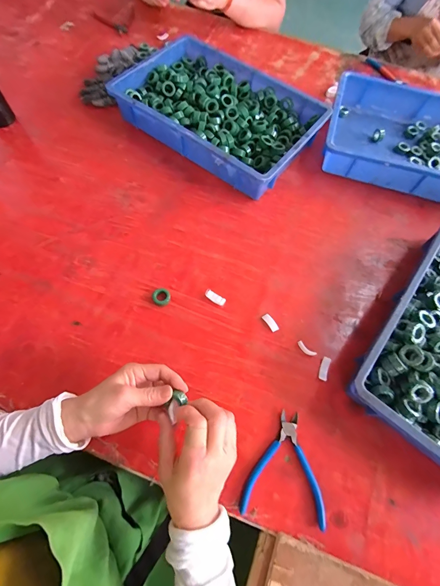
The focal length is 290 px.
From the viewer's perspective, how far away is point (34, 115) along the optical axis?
0.709 metres

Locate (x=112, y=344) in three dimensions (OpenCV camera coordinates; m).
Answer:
(-0.183, 0.087, 0.493)

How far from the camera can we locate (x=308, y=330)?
521mm

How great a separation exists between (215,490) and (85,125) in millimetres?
802

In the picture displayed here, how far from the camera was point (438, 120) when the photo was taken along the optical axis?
0.738 m

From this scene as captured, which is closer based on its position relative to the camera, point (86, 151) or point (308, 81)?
point (86, 151)

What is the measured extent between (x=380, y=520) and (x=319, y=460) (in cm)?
10.6

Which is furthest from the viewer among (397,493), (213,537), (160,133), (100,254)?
(160,133)

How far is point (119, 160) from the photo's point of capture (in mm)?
680

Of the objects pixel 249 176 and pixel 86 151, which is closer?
pixel 249 176

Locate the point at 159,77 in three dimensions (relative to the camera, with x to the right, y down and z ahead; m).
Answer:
(-0.144, -0.509, 0.688)

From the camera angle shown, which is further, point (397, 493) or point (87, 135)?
point (87, 135)

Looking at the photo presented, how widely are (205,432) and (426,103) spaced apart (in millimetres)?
911

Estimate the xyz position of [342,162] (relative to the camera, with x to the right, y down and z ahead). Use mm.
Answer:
(267, -285, 633)

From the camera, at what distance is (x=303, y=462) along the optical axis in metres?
0.431

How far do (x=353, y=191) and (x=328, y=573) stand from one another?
2.295 ft

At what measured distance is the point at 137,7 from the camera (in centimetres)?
88.5

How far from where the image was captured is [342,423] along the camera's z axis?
467 millimetres

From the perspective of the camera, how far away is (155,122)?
64.2cm

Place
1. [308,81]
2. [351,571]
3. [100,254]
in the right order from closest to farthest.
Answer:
[351,571] → [100,254] → [308,81]

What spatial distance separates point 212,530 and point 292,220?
54.2 centimetres

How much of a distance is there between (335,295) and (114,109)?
26.80 inches

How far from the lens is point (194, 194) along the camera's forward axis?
63.5 centimetres
